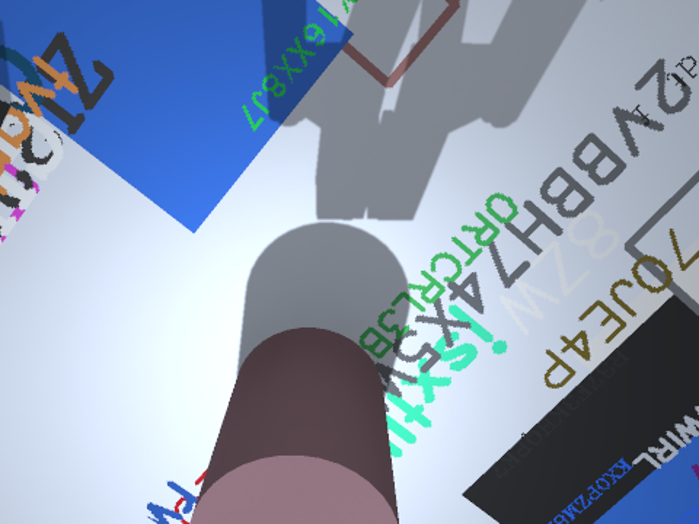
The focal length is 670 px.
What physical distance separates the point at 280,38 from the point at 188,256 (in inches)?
2.33

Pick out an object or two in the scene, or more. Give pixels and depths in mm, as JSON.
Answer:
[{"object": "cylinder", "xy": [302, 438], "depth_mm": 128}]

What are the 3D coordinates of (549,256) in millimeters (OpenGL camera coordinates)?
(51, 1, -174)

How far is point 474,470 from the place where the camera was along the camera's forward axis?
19.3 cm

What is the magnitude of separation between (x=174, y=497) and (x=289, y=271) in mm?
78

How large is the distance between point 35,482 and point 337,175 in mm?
125

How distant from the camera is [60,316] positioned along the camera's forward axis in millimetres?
178

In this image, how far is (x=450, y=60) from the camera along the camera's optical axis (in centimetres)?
15.9

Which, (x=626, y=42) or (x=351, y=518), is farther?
(x=626, y=42)

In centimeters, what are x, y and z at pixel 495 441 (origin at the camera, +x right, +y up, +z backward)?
(4.1, -5.1, -19.0)

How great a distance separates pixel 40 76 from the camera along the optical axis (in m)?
0.159

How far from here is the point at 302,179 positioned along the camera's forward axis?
0.167 meters

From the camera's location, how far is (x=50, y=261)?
6.81 inches

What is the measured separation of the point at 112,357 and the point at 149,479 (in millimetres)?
39

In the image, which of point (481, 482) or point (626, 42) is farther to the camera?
point (481, 482)

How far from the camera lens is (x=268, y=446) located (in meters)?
0.126

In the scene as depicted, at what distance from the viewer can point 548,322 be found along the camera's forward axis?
0.589 feet
